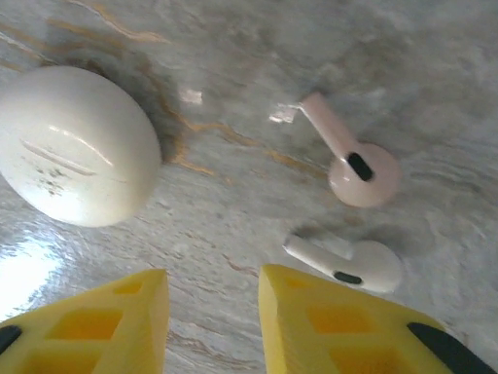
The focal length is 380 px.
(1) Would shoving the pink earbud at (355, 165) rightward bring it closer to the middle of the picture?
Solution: No
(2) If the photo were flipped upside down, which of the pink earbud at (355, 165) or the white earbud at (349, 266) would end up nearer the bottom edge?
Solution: The pink earbud
